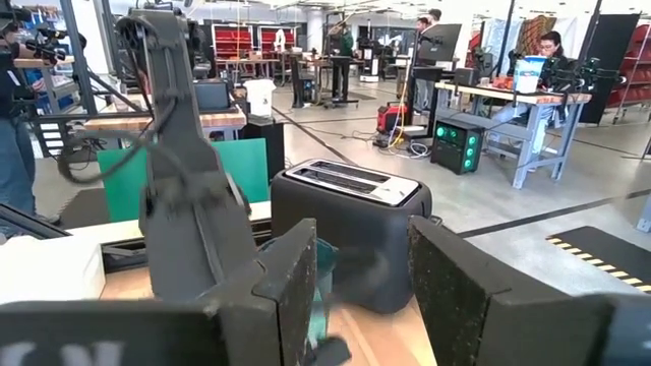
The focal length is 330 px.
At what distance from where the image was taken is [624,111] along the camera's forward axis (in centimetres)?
537.0

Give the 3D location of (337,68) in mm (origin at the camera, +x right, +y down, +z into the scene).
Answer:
(211, -1817, 5364)

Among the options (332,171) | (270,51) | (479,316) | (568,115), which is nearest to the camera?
(479,316)

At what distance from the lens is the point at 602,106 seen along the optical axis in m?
4.645

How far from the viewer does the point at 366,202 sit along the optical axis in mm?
435

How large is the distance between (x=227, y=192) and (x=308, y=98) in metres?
5.612

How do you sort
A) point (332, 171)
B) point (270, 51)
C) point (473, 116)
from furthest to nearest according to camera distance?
point (270, 51) > point (473, 116) > point (332, 171)

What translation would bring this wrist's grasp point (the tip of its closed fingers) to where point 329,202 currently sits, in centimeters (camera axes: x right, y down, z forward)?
(-0.4, 1.2, 34.8)

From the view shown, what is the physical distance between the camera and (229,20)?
4919 millimetres

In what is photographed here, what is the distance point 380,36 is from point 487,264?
5.658m

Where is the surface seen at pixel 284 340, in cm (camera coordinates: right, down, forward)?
(-0.8, 3.2, 6.5)

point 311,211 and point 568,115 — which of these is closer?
point 311,211

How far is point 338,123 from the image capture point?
16.730 feet

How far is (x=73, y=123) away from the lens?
1.701 m

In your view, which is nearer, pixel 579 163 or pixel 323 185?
pixel 323 185

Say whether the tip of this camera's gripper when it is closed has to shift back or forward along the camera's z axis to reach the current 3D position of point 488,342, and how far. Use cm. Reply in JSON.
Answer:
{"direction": "back", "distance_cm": 4.9}

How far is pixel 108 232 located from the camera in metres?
0.668

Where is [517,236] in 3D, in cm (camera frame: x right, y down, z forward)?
(132.3, 38.4, 224.8)

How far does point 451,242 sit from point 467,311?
0.064ft

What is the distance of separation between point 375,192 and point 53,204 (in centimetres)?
301.8

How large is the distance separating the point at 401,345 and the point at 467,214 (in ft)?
7.730

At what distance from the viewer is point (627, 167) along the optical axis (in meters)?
3.522

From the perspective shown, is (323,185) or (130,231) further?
(130,231)

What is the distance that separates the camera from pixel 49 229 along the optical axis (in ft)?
1.699

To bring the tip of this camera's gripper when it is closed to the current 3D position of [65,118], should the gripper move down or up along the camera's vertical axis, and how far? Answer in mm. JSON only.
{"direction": "up", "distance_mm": 332}

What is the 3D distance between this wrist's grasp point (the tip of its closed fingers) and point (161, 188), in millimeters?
204

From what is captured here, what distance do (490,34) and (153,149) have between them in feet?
14.478
